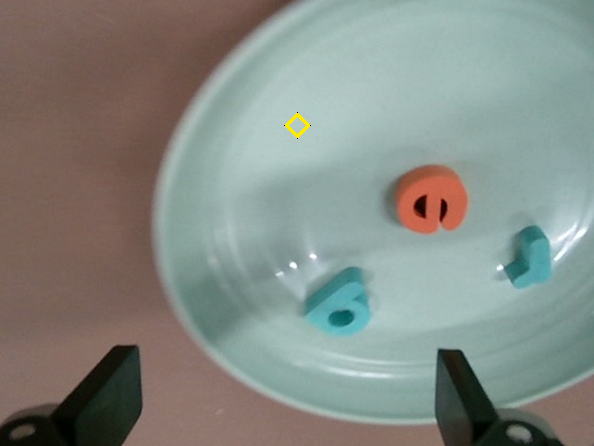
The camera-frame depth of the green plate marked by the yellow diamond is 16.9 cm.
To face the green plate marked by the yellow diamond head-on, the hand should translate 0.1 cm right and 7.6 cm up.
